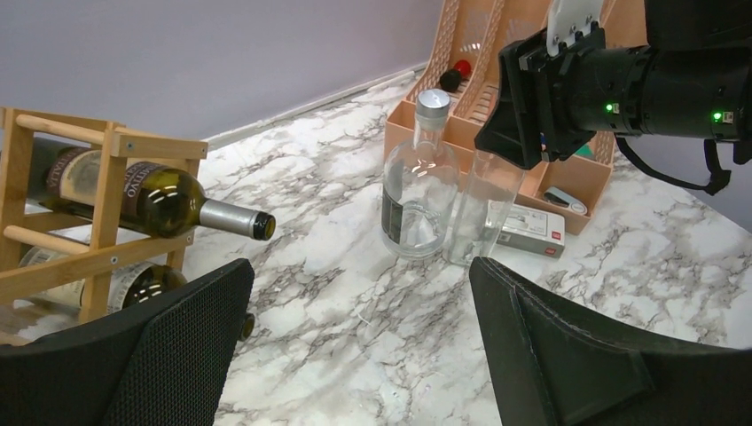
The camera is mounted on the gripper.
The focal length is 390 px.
If the picture were mirrored vertically, on which side of the silver cap located at (434, 101) would the wine bottle located at (142, 280) show up, right or left?
A. right
B. left
Answer: B. left
Between the claim that the silver cap located at (434, 101) is further left than the wine bottle located at (142, 280) and the claim that the wine bottle located at (142, 280) is further left than the silver cap located at (434, 101), which is mistaken, the first claim or the second claim?
A. the second claim
B. the first claim
Answer: B. the first claim
